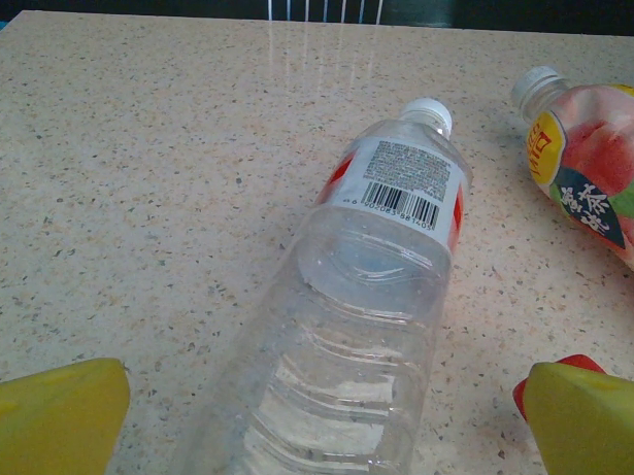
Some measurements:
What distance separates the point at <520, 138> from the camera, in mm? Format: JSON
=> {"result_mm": 290}
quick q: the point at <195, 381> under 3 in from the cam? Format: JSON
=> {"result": false}
